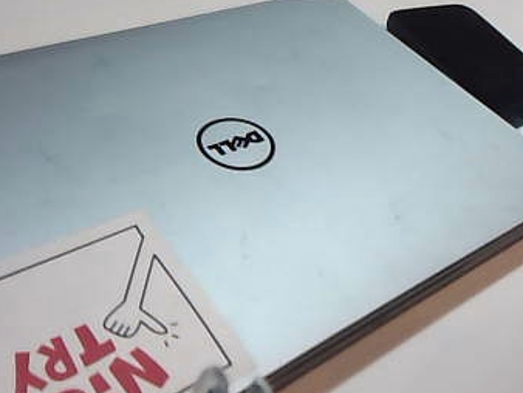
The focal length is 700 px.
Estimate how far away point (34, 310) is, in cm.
26.2
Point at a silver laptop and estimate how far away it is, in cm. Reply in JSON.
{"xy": [373, 183], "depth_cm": 35.7}
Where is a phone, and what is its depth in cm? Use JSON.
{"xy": [452, 36], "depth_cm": 51.4}
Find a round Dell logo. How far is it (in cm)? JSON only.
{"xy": [232, 143], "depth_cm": 35.9}
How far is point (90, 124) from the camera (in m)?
0.349
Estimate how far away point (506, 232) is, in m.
0.349
